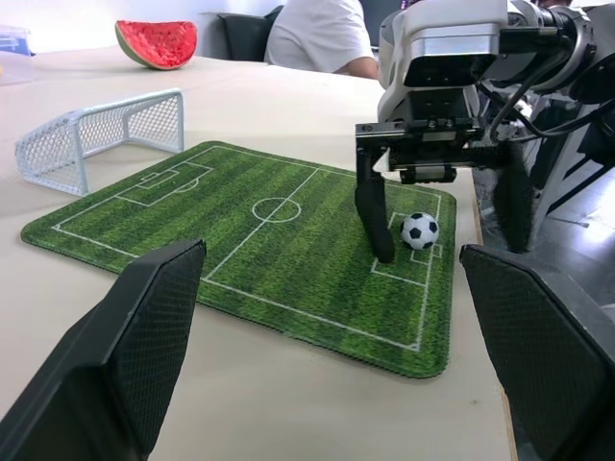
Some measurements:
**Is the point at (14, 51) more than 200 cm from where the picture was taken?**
no

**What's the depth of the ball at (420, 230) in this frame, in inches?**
9.3

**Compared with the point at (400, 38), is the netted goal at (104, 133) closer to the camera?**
no

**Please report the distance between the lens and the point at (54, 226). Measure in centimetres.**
22.5

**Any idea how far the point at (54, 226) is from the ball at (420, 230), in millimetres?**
223

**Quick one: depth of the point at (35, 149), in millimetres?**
267

